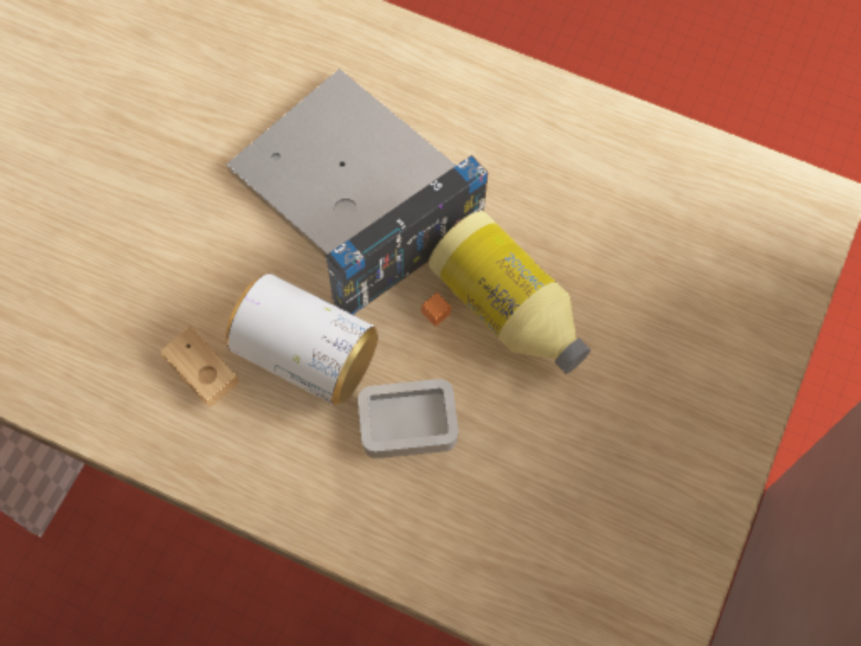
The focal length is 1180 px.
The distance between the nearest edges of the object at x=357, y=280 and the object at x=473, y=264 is 0.011 meters.
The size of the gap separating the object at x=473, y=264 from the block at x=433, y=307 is 0.010 meters.
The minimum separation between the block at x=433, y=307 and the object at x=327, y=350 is 0.052 meters.
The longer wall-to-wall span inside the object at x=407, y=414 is 0.065 meters.
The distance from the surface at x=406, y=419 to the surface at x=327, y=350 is 0.098 meters.
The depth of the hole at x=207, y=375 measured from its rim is 0.008 meters.
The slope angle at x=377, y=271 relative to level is 90 deg.
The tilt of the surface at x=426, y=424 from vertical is 90 deg.
